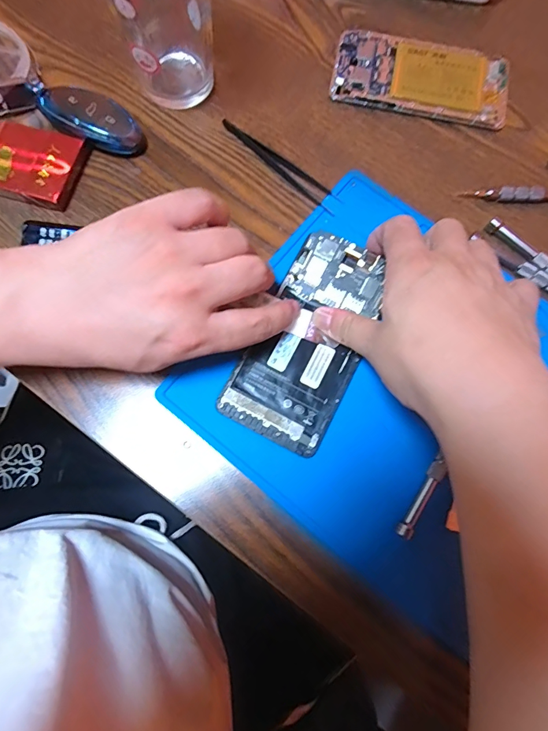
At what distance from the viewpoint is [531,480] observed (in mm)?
151

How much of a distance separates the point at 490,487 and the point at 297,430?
5.01 inches

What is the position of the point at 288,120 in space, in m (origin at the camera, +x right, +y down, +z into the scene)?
(0.012, -0.197, 0.323)

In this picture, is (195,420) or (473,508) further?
(195,420)

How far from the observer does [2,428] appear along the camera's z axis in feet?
1.63

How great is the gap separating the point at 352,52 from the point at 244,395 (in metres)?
0.30

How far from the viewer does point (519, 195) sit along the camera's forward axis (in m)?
0.30

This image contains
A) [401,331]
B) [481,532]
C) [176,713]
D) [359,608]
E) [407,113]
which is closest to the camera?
[481,532]

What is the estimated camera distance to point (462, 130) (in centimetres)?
32.4

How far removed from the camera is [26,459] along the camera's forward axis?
0.47 meters

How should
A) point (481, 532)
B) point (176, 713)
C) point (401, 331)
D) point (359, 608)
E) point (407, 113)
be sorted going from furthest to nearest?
point (407, 113) → point (176, 713) → point (359, 608) → point (401, 331) → point (481, 532)

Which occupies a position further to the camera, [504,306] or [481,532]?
[504,306]

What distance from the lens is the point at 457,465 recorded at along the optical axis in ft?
0.55

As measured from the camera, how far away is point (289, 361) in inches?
10.84

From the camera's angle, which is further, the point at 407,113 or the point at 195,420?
the point at 407,113

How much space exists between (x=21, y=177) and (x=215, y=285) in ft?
0.65

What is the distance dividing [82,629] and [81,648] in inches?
0.54

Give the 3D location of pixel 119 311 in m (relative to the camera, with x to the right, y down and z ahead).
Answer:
(-0.079, -0.028, 0.206)

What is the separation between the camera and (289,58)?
1.111ft

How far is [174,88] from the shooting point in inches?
12.78

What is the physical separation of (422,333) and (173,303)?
12.6 cm

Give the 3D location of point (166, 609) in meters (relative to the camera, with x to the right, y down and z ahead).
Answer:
(-0.093, 0.210, 0.347)

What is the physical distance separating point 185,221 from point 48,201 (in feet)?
0.47
